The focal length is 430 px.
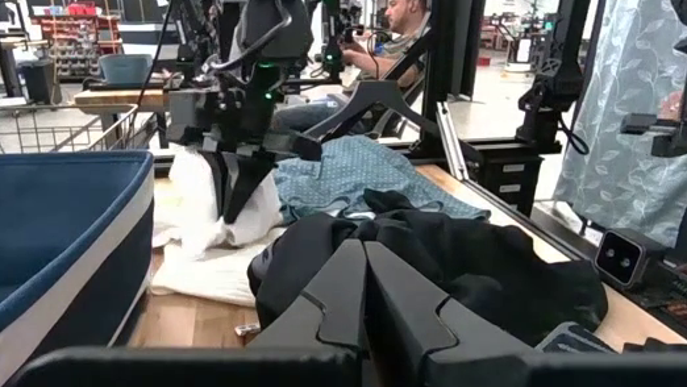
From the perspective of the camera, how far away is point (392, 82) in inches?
34.68

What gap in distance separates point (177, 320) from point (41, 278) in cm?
22.1

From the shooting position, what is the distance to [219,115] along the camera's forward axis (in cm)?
42.4

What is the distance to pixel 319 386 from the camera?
3.4 cm

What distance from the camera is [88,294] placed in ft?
0.917

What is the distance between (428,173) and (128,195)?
2.168ft

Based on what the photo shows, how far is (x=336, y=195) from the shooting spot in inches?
26.27

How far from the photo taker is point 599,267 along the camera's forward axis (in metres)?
0.505

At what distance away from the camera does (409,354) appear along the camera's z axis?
0.218 ft

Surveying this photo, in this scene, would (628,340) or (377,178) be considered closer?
(628,340)

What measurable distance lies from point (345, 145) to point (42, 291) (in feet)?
2.048

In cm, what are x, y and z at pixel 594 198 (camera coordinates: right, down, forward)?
(191.8, 3.5, 333.6)

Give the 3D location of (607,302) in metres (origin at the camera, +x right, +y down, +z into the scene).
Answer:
(0.264, 0.109, 0.435)

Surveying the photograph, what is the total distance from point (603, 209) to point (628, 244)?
129.57 inches

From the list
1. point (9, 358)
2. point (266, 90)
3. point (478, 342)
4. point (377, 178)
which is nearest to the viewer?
point (478, 342)

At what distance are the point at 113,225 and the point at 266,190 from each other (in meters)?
0.228

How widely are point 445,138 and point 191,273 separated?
610 mm

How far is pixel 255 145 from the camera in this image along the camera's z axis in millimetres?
453

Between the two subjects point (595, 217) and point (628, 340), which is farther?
point (595, 217)

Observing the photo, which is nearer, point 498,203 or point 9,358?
point 9,358

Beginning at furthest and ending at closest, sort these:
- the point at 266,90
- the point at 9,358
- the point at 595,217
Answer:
1. the point at 595,217
2. the point at 266,90
3. the point at 9,358

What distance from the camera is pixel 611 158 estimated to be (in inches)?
121.74

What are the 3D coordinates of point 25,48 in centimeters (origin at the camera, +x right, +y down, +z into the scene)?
(-275.1, -125.9, 353.3)
